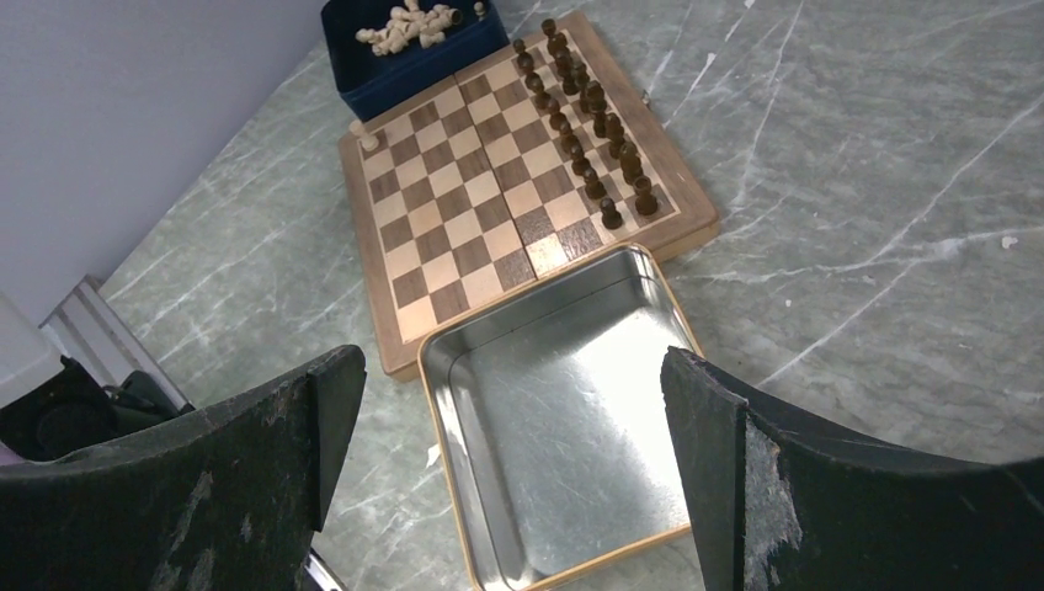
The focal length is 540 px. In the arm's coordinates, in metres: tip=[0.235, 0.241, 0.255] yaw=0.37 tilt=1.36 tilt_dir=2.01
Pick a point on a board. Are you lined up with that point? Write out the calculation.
Board: pixel (477, 216)
Spot straight below the gripper: (634, 481)
Offset right in the image ≈ -0.113 m
Offset up in the image ≈ 0.221 m
Image right, in the arm's axes = (cos(yaw), sin(yaw)) = (cos(0.37), sin(0.37)) = (0.932, 0.362)
Image up, in the arm's axes = (-sin(yaw), cos(yaw)) = (-0.362, 0.932)
Move = offset right × image right + offset up × image up = -0.113 × (0.932, 0.362) + 0.221 × (-0.362, 0.932) = (-0.185, 0.165) m
Goal = tip + move = (0.235, 0.241) + (-0.185, 0.165) = (0.050, 0.406) m
Distance to move = √((-0.185)² + 0.165²) = 0.248 m
Lined up (within 0.02 m)? 0.248 ≥ 0.02, so no
